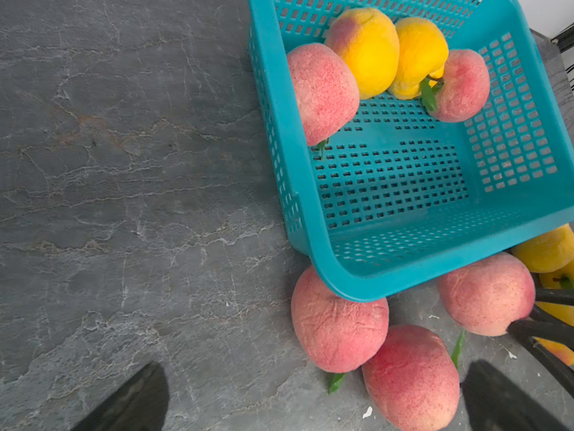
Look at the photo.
> Gripper yanks the pink peach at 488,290 sideways, camera view: which way does it go, left or right?
Left
> If the green leaf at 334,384 slides right in the image, does the sideways gap between it and the pink peach get smaller?
Yes
> Suppose the teal basket at 419,194 gets flicked horizontally so it leaves the picture as soon as possible. Does it go left or right?
Right
